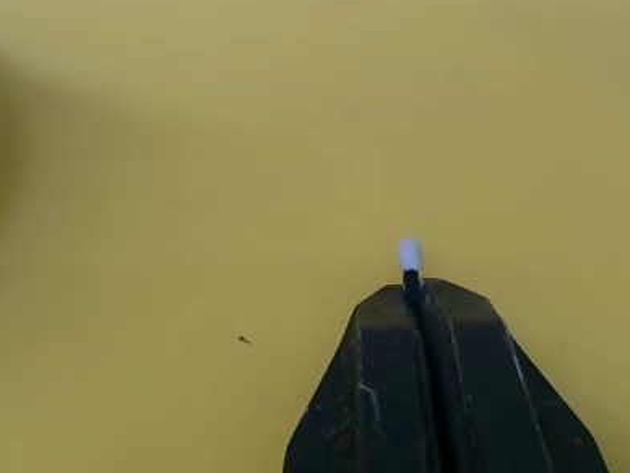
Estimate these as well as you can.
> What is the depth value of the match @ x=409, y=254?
~4.4 in
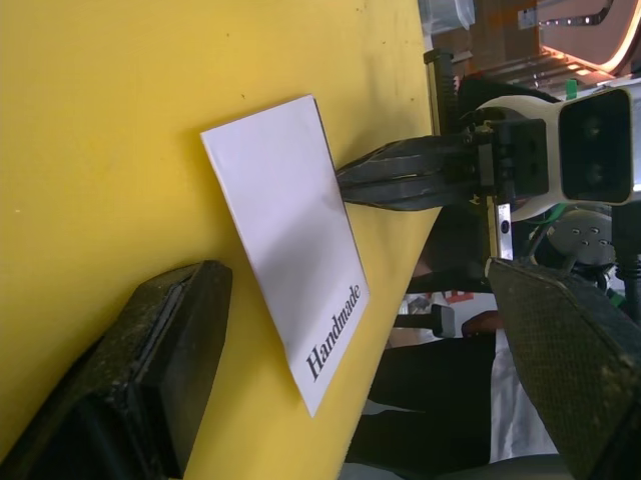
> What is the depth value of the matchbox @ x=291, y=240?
~4.5 in
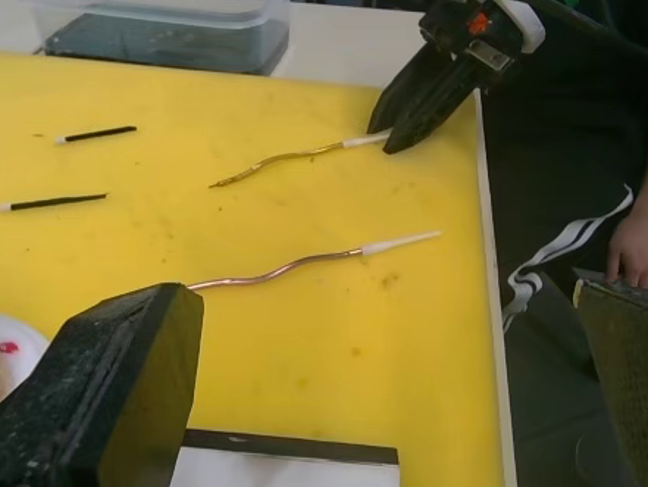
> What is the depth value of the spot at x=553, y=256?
~33.4 in
